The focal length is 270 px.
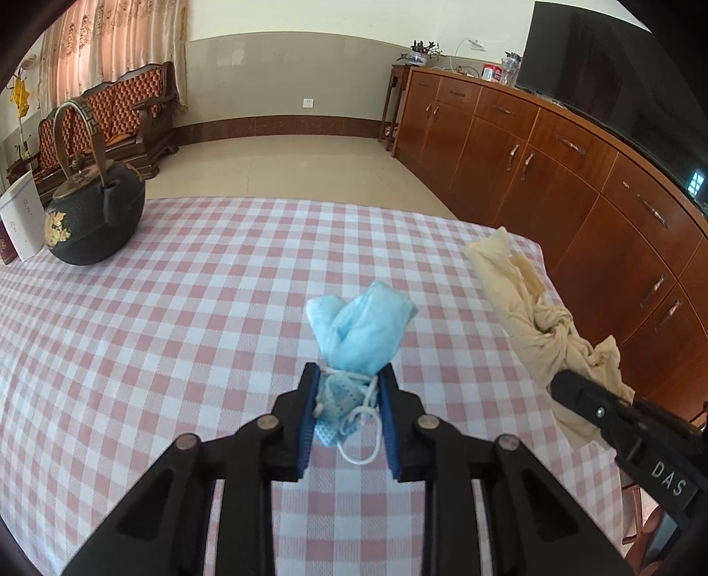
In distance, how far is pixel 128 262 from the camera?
0.709ft

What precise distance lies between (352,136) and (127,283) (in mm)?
2447

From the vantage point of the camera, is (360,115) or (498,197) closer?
(498,197)

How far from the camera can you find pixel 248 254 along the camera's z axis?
0.790 ft

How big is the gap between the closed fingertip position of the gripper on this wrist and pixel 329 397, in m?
0.030

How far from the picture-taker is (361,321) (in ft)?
0.365

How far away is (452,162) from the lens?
1229 mm

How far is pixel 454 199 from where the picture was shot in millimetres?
1284

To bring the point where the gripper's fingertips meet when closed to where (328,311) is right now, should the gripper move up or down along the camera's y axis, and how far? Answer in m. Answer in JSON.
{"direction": "up", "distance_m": 0.030}

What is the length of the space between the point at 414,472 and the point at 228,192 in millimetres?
1475

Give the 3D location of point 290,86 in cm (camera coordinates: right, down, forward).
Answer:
(-45.3, -175.3, 164.7)

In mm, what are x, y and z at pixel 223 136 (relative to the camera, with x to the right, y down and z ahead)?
(-1053, -1429, 1839)

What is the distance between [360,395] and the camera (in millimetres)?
102

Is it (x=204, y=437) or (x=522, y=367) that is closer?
(x=204, y=437)

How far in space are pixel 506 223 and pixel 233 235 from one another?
109.6 cm

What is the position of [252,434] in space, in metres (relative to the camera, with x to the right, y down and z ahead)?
(-0.027, 0.038, 0.068)

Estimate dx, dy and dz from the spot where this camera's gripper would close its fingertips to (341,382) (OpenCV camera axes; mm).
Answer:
(-2, -3, -27)

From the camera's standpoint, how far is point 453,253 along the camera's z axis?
0.278 metres

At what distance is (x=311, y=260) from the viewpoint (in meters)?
0.243

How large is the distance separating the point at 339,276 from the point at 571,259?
2.972 feet

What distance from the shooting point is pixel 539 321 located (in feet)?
0.423

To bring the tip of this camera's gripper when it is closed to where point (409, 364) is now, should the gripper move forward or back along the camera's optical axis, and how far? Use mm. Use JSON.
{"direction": "forward", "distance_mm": 52}

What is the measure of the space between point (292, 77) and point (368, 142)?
34.86 inches

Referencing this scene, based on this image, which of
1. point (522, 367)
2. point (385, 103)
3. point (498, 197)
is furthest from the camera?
point (385, 103)

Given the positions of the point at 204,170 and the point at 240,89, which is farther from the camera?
the point at 240,89

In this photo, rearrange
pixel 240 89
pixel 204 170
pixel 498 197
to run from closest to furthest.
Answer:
pixel 498 197
pixel 204 170
pixel 240 89

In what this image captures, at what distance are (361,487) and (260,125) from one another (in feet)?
8.114
